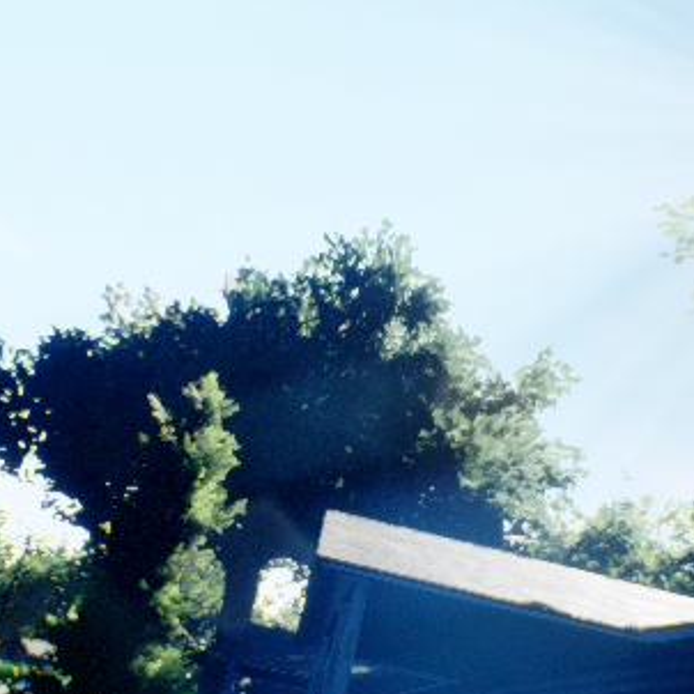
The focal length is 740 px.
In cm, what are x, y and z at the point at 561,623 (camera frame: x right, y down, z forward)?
(290, 373, 928)

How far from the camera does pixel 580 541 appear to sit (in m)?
54.3

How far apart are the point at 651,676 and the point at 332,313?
50.3 metres

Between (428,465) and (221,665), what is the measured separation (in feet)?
66.3

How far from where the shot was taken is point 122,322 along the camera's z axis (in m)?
61.7

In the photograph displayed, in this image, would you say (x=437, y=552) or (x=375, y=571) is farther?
(x=437, y=552)

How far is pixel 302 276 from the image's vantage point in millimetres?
60781

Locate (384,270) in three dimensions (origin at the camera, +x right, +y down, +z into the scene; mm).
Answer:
(3322, -5957, 63262)

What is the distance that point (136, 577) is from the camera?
24159 millimetres

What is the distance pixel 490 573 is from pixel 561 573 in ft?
10.9

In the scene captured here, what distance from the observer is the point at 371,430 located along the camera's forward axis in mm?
53922

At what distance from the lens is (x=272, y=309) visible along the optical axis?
57463mm

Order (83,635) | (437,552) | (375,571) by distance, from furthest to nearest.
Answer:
1. (83,635)
2. (437,552)
3. (375,571)

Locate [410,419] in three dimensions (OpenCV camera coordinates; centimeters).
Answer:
(488, 573, 5536)

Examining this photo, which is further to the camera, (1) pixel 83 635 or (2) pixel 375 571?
(1) pixel 83 635

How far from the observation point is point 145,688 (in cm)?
2263

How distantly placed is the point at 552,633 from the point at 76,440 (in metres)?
41.6

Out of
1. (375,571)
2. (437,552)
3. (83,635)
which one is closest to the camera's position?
(375,571)

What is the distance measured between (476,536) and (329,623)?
123 feet

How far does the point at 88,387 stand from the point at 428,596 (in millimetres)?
47175

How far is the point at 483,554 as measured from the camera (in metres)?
13.9

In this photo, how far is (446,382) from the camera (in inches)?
2161
